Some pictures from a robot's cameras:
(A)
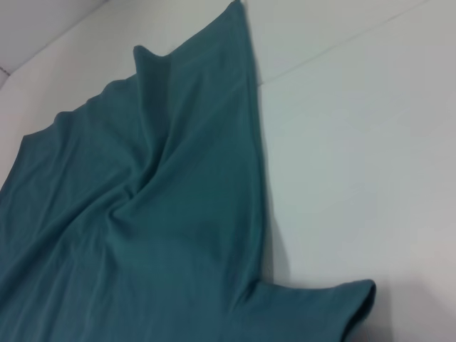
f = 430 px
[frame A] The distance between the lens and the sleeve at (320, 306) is 0.258 metres.
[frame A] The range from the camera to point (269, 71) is 0.435 metres.
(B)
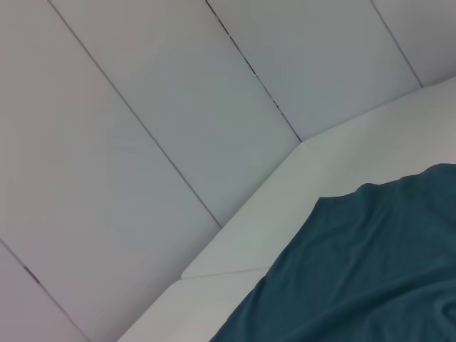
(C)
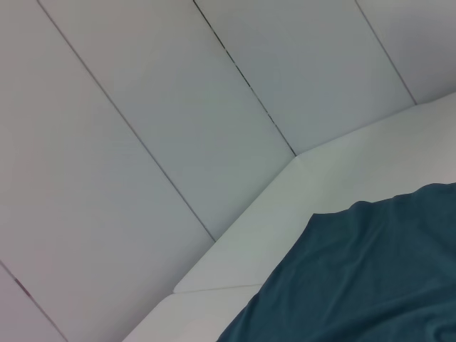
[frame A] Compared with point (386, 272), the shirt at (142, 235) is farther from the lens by 0.139 metres.
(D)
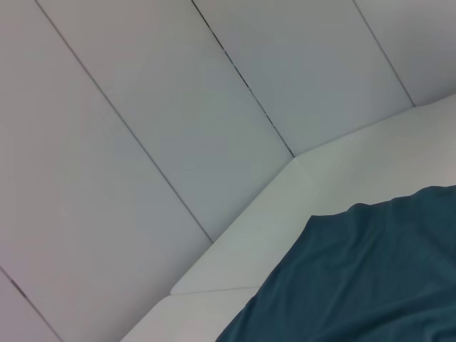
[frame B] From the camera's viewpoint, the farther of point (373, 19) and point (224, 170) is point (224, 170).
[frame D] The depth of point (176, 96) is 1.122 metres.
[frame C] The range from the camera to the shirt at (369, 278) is 0.514 metres.
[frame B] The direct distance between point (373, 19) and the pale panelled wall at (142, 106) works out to 0.566 metres.
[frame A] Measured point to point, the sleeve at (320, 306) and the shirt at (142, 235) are 0.193 metres apart.
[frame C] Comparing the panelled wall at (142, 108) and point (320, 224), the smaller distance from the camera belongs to point (320, 224).
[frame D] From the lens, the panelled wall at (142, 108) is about 1.068 metres away.
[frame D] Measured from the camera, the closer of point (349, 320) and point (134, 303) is point (349, 320).
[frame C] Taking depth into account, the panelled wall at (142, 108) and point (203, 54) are 0.240 metres apart.
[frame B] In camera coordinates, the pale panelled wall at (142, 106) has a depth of 1.060 metres.
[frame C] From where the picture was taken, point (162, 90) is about 1.101 metres away.
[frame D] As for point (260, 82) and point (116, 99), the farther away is point (260, 82).
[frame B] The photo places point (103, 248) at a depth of 0.970 metres.
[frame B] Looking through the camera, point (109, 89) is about 1.018 metres away.
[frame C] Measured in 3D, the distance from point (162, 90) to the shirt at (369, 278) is 0.757 metres.
